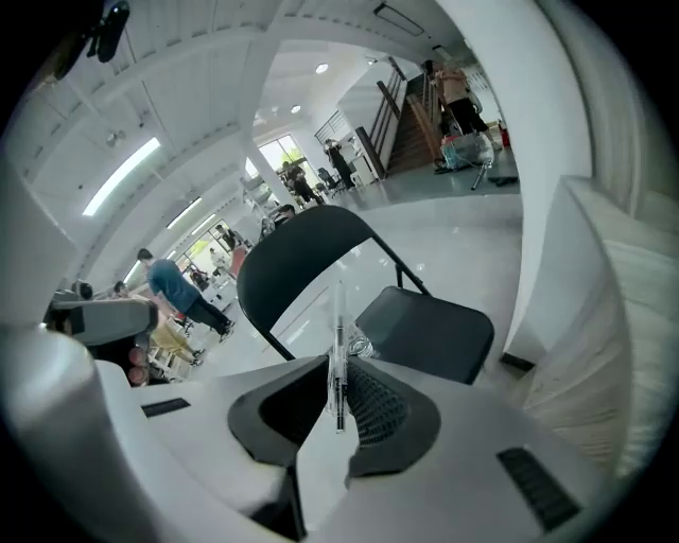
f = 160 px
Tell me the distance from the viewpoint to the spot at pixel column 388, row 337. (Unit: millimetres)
Roughly 436 millimetres.

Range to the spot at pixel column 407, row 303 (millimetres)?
493 millimetres, roughly.

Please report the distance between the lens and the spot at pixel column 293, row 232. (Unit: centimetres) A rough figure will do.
The spot at pixel column 293, row 232 sits about 44 centimetres away.

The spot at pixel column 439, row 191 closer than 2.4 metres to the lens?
yes

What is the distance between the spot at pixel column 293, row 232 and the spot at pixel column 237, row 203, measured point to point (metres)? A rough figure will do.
Around 4.43 metres.

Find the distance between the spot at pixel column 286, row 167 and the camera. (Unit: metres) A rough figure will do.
Roughly 3.48 metres from the viewpoint.

